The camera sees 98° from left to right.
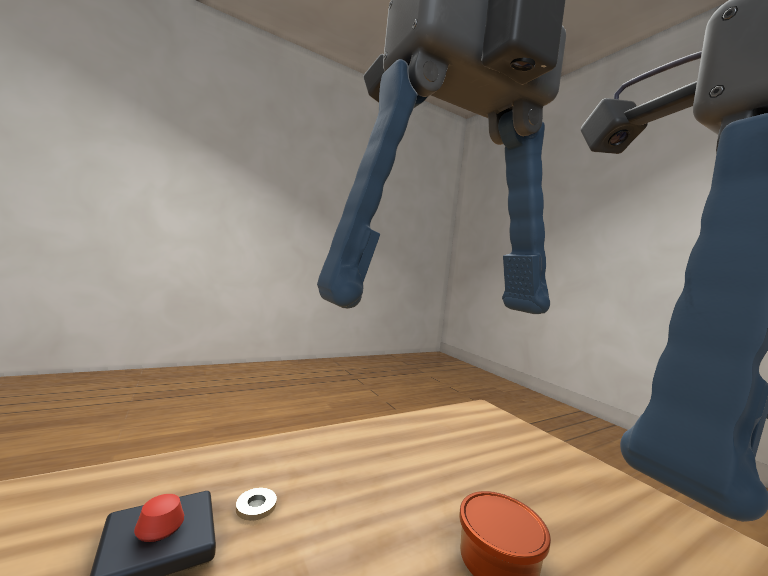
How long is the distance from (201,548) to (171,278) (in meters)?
2.911

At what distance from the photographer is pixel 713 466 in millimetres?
95

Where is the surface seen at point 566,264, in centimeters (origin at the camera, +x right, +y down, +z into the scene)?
(165.1, -21.3, 300.4)

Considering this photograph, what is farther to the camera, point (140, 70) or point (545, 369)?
point (545, 369)

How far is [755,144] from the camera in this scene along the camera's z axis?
108mm

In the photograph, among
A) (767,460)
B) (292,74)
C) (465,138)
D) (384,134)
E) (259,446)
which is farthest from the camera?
(465,138)

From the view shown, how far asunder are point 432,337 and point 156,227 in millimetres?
3165

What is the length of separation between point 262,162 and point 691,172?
333.8 centimetres

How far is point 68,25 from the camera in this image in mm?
2307

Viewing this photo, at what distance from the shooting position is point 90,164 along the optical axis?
244.4cm

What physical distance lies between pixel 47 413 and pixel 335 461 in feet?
7.652

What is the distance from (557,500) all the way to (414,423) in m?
0.303

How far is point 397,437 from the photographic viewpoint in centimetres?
67.9

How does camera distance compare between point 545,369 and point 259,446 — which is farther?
point 545,369

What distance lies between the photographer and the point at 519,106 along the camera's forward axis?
0.648 feet

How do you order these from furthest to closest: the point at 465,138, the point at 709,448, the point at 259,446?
the point at 465,138
the point at 259,446
the point at 709,448

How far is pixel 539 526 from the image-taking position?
40.3cm

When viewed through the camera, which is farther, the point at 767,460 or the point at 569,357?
the point at 569,357

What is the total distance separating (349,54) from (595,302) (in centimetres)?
315.6

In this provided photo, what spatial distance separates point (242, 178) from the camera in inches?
116.90

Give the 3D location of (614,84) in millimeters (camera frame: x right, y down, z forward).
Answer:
(1904, -1681, 2742)

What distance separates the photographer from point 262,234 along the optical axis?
3107mm

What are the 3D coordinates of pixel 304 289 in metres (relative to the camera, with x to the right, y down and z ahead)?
(-0.807, 0.015, 3.370)
